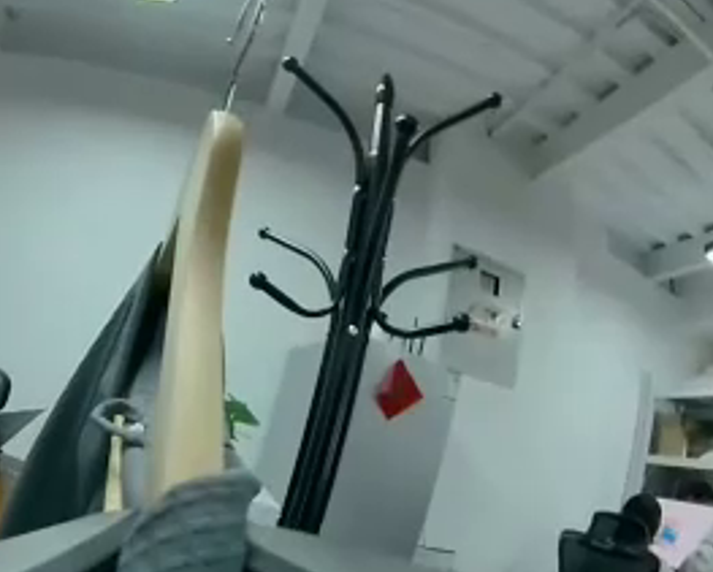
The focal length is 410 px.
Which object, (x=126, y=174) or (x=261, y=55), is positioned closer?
(x=126, y=174)

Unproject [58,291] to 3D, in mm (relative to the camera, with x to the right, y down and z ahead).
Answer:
(-1261, 12, 1451)

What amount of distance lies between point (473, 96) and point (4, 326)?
8.312ft

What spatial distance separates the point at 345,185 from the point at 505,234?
84.9 cm

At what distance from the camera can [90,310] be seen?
1.495m

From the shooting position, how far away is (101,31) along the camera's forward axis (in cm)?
174.1

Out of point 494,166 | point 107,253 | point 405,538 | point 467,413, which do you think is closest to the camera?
point 405,538

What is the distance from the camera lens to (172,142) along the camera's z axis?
1819 mm

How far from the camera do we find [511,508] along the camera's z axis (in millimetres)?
1972

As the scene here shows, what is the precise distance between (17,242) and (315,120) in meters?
1.650

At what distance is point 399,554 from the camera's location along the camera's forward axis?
4.302ft

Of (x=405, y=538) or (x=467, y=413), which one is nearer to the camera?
(x=405, y=538)

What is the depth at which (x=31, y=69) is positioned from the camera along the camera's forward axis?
1608mm

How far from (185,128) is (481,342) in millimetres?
1744

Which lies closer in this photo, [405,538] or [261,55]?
[405,538]

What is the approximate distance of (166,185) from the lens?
175.6 cm

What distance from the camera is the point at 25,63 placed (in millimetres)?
1601

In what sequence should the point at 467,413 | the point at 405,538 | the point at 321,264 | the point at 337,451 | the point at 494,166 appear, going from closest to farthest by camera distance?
the point at 337,451, the point at 321,264, the point at 405,538, the point at 467,413, the point at 494,166

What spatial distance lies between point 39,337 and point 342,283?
61.95 inches

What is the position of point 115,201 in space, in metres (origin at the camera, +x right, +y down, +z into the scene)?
(-1.065, -0.412, 1.640)

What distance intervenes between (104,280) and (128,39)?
1391 millimetres

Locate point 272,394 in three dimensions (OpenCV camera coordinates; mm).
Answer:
(-341, 470, 1739)

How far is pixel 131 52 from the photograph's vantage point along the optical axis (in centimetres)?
186.0
